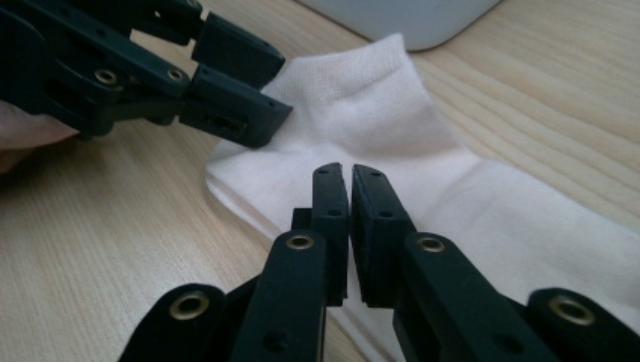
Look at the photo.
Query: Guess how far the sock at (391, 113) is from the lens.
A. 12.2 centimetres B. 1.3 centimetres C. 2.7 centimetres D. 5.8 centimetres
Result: A
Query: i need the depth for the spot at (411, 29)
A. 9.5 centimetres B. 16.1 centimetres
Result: B
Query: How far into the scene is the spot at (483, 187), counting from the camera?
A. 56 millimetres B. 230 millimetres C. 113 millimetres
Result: C
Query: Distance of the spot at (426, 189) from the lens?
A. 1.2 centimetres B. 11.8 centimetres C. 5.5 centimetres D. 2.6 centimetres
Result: B
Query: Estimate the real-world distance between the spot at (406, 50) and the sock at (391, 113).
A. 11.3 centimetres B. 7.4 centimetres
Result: B
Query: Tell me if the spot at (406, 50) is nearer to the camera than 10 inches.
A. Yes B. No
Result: A
